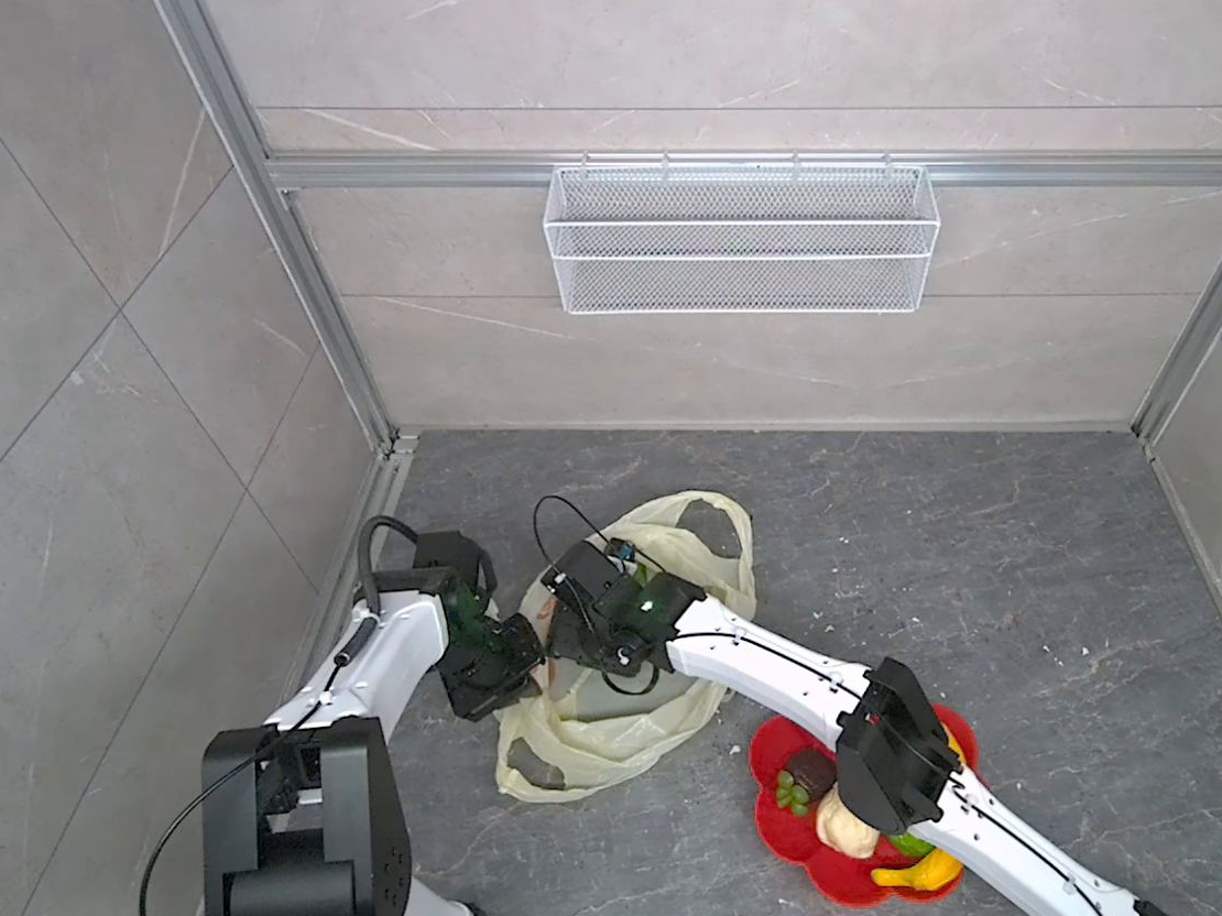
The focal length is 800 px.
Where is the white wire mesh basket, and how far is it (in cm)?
(612, 251), 95.2 cm
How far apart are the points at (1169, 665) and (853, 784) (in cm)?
55.2
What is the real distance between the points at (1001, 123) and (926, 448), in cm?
46.1
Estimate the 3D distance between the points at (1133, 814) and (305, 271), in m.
1.167
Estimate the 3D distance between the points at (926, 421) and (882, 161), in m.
0.445
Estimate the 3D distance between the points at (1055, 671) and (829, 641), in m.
0.276
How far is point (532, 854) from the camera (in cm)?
84.1
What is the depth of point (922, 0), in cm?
80.7
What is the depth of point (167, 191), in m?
0.811
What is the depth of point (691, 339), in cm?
113.8
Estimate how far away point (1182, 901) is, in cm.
81.8
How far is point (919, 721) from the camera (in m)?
0.668
